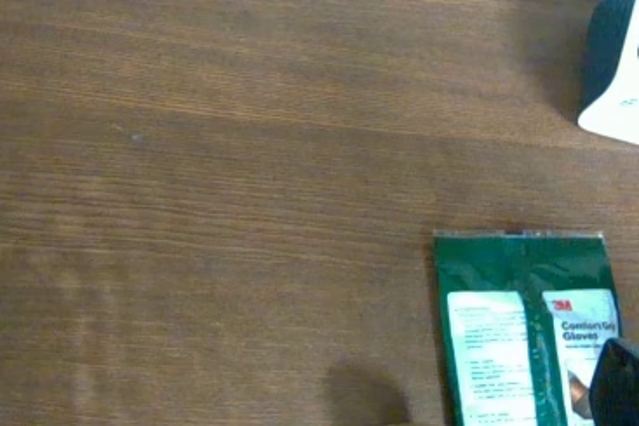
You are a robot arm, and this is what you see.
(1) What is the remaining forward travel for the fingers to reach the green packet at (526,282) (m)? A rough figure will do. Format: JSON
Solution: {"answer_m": 0.26}
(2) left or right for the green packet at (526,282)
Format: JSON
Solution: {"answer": "right"}
